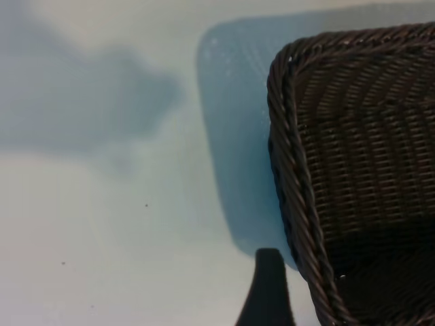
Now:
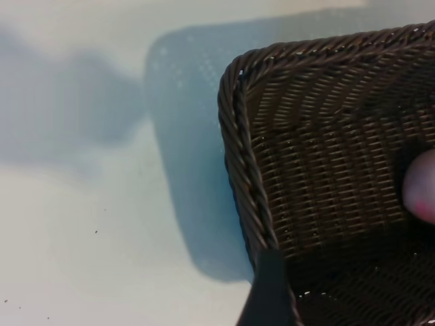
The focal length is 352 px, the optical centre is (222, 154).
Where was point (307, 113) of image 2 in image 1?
[350, 102]
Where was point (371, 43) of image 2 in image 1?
[417, 35]
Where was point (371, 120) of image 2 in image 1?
[414, 112]
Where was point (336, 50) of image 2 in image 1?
[383, 41]
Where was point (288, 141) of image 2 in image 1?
[330, 130]
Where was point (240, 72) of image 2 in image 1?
[290, 58]
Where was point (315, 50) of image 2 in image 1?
[361, 40]
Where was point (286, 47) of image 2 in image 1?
[334, 36]
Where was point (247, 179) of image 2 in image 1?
[291, 159]
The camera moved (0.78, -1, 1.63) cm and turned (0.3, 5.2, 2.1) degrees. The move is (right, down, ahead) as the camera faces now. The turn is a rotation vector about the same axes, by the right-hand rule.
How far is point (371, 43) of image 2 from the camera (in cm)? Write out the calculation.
Same point in image 1: (417, 35)
Lens distortion: small
Corrected for the turn = (417, 35) rotated by (-0.3, -5.2, -2.1) degrees = (373, 36)
Shift in y = 36 − 43 = -7 px, too small to triangulate
Depth by eye ≈ 20.0 cm
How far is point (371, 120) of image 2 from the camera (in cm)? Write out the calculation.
Same point in image 1: (414, 112)
Lens distortion: small
Corrected for the turn = (414, 112) rotated by (-0.3, -5.2, -2.1) degrees = (373, 110)
Shift in y = 110 − 120 = -10 px
Pixels from centre = 110 − 154 = -44 px
Depth = (focal length × move down − pixels from centre × move ahead) ÷ shift = (352 × (-1) − (-44) × 1.63) ÷ (-10) = (-352 − (-71.72)) ÷ (-10) = -280.28 ÷ (-10) = 28.0 cm
